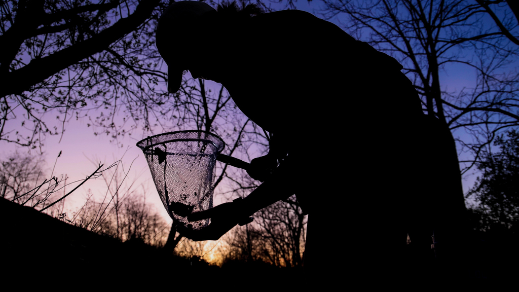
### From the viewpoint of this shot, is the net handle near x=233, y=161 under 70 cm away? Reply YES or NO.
NO

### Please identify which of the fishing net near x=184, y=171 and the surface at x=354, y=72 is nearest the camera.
surface at x=354, y=72

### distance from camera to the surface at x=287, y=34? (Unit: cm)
73.9

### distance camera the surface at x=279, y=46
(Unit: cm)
74.3

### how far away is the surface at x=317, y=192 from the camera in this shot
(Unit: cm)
67.3

